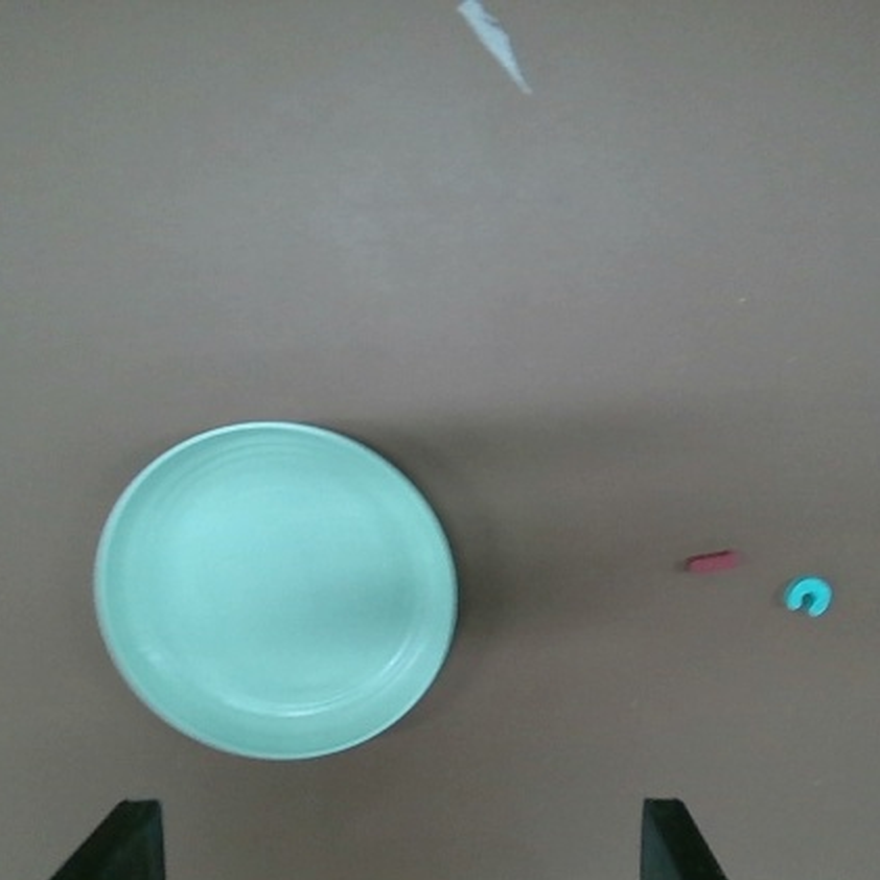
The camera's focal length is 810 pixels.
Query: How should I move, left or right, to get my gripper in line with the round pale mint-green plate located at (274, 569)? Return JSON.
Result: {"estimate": "left"}
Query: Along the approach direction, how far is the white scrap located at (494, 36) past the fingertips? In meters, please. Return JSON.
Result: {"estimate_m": 0.270}
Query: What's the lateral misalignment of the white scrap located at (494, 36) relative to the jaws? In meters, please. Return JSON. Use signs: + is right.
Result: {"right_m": 0.029}
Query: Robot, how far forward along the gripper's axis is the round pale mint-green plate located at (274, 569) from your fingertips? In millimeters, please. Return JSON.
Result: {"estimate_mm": 303}
